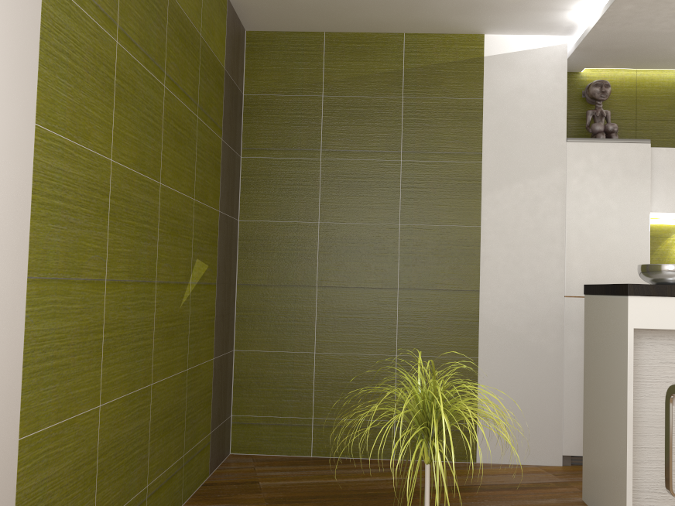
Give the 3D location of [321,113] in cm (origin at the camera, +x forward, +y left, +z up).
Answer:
(448, 10, 91)

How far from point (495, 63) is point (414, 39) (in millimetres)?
546

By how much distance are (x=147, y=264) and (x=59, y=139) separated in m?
0.85

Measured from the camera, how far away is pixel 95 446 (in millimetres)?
2317

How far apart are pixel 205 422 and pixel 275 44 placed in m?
2.44

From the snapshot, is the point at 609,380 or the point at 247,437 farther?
the point at 247,437

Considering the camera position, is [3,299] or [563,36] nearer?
[3,299]

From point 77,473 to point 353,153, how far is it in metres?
2.79

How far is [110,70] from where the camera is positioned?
2.36 meters

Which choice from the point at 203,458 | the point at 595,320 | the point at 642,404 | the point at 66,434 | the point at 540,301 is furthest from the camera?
the point at 540,301

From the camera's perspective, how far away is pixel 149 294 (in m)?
2.80

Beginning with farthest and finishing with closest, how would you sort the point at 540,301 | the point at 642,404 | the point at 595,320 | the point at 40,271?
1. the point at 540,301
2. the point at 595,320
3. the point at 642,404
4. the point at 40,271

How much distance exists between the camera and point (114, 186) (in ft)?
7.92

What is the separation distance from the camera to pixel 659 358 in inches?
124

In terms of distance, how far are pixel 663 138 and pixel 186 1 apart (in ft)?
11.2

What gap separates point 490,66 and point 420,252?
1.29 metres

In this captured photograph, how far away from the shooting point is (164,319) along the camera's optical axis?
9.87 ft

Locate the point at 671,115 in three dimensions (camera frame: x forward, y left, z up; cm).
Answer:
(479, -237, 97)

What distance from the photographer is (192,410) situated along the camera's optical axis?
3.49 metres

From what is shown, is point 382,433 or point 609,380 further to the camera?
point 382,433

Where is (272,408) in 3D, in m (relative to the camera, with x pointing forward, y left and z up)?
(4.40, 0.42, -0.99)

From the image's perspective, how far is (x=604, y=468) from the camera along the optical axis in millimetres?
3231

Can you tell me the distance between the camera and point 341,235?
4.43 metres
